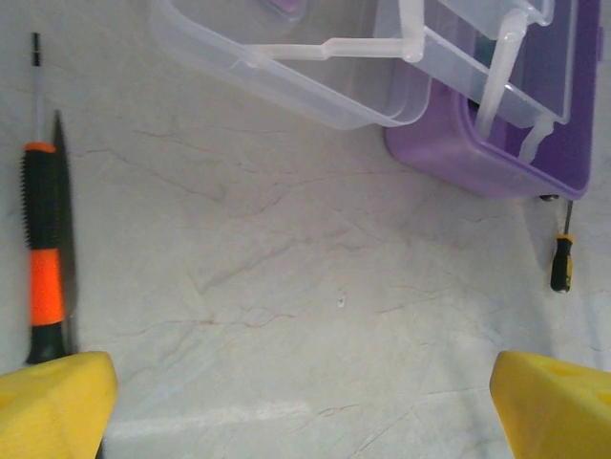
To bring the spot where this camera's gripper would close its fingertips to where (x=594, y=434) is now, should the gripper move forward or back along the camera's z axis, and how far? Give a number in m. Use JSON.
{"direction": "back", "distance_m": 0.030}

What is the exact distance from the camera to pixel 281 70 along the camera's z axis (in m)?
0.182

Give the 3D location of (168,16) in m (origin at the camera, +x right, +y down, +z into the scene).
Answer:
(-0.054, -0.088, 0.153)

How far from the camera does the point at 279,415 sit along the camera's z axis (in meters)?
0.224

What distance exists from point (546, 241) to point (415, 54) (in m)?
0.310

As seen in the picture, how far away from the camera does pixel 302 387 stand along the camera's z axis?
23.2 cm

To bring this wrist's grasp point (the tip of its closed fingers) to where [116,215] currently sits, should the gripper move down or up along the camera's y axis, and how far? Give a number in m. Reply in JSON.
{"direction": "up", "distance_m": 0.043}

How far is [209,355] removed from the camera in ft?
0.672

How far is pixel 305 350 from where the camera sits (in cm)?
23.5

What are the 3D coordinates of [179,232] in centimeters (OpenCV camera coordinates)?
(-6.4, 0.1, 19.9)

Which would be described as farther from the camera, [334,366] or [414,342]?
[414,342]

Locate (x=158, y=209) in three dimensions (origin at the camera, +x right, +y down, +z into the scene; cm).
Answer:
(-7.4, -1.1, 19.5)

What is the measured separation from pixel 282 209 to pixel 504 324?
24.5 cm

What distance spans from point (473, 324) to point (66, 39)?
34.0 cm

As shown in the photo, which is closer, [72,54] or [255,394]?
[72,54]

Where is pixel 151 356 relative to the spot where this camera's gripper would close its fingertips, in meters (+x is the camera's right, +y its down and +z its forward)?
(-0.077, 0.029, 0.097)

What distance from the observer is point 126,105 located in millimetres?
189

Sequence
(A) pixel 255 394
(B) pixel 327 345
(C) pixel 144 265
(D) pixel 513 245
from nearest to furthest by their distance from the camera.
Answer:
(C) pixel 144 265
(A) pixel 255 394
(B) pixel 327 345
(D) pixel 513 245

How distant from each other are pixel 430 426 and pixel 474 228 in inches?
6.52

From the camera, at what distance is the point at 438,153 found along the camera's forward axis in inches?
9.55

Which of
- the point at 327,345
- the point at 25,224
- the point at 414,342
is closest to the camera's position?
the point at 25,224

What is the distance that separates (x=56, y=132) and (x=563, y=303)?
465 mm

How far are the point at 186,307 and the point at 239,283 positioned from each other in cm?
3.2

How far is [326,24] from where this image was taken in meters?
0.252

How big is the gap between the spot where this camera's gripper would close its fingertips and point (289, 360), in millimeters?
143

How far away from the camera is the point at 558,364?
82 mm

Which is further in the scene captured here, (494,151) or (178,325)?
(494,151)
